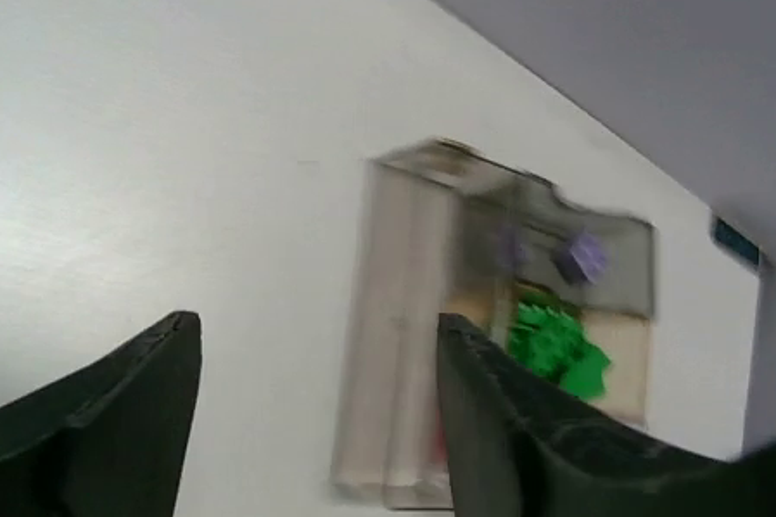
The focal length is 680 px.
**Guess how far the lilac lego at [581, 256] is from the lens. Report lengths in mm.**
554

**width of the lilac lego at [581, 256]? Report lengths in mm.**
40

